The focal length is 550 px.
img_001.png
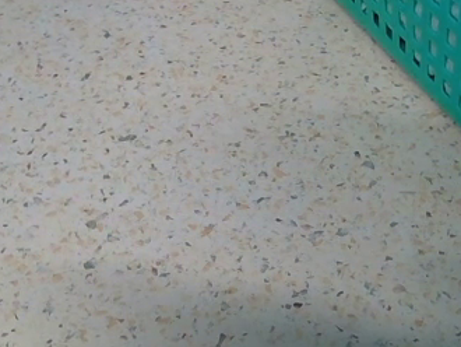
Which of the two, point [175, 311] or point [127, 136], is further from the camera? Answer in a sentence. I'd go with point [127, 136].
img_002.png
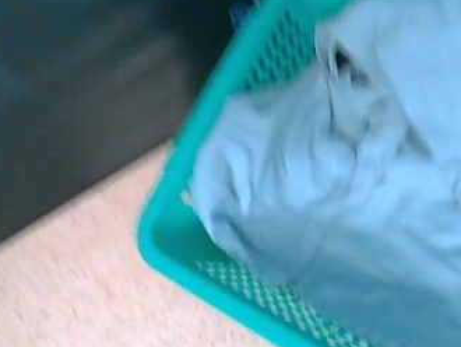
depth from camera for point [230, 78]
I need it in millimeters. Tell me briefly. Approximately 400 mm.
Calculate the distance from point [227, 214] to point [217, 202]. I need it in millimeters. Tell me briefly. About 12 mm.
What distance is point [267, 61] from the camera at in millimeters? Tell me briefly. 417 mm from the camera.
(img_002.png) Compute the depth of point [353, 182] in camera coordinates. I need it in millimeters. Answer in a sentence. Its depth is about 392 mm.
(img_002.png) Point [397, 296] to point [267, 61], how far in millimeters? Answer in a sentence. That's roughly 197 mm.
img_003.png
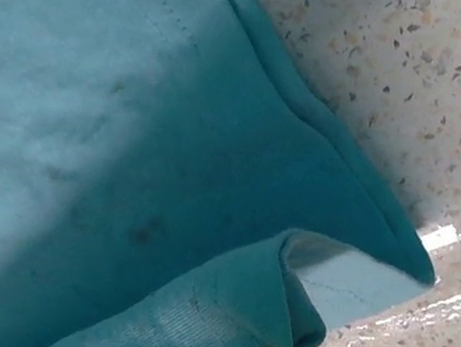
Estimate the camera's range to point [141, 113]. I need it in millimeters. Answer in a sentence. It's roughly 154 mm from the lens.
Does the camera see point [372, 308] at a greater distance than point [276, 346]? yes
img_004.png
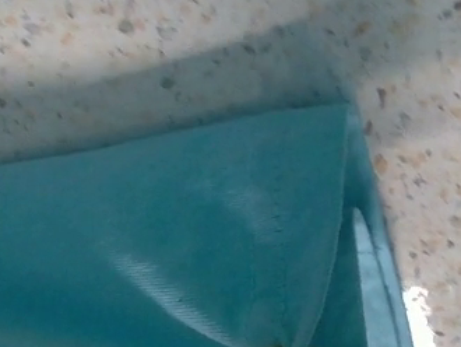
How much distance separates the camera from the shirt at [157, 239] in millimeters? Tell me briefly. Around 152 mm.
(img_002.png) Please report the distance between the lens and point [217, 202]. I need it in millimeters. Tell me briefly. Close to 383 mm.
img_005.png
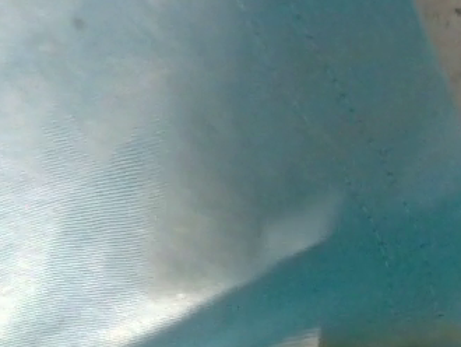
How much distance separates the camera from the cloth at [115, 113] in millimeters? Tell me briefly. Somewhere near 96 mm.
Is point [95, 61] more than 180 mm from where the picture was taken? no
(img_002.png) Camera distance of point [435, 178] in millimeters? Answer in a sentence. I'd say 357 mm.
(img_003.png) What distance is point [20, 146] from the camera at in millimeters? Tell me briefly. Around 167 mm.
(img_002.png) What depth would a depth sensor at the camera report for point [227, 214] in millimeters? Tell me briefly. Close to 387 mm.
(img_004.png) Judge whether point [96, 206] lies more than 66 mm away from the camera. yes
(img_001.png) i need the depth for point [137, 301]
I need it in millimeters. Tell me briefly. 188 mm from the camera.
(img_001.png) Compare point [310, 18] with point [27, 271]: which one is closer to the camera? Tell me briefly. Looks like point [27, 271].
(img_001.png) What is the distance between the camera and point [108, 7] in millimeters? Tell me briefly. Depth: 298 mm.
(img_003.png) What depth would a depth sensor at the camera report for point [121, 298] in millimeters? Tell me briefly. Close to 182 mm.
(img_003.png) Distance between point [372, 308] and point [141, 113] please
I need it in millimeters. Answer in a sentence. It comes to 90 mm.
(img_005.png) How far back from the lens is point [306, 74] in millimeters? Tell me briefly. 84 mm, roughly.
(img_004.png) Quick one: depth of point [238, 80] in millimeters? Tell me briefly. 141 mm.
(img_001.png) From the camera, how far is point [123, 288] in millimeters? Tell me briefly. Depth: 191 mm.
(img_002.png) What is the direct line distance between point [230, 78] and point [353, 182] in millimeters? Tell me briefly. About 118 mm apart.
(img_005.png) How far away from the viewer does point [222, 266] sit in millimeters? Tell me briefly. About 101 mm.
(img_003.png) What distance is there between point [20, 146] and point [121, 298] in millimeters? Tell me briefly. About 57 mm.
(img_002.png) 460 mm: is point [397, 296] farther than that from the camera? no
